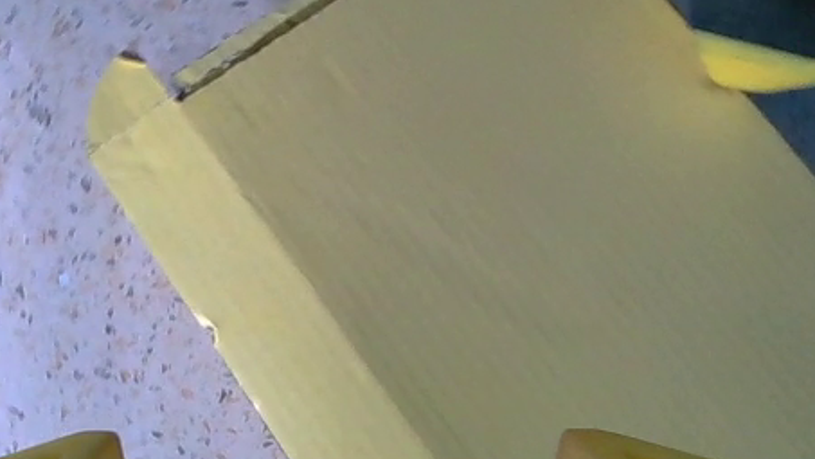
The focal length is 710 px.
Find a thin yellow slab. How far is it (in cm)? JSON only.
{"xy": [466, 215], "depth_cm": 18.8}
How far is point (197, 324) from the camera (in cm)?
21.3
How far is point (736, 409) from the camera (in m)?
0.18
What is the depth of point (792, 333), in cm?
18.4
